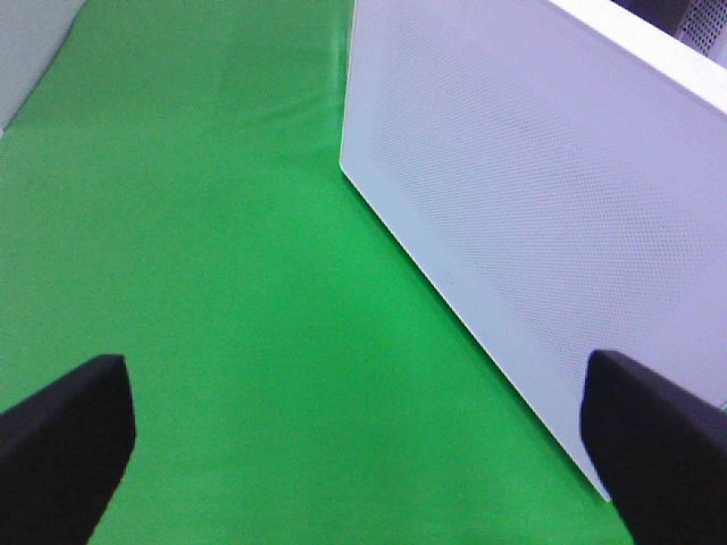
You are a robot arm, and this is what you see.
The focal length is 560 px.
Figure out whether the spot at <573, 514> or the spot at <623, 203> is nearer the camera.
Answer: the spot at <623, 203>
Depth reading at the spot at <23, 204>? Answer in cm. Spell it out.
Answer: fifty-one centimetres
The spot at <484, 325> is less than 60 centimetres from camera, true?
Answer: yes
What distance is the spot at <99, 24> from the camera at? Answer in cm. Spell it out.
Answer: seventy-two centimetres
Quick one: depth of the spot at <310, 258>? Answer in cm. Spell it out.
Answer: fifty centimetres
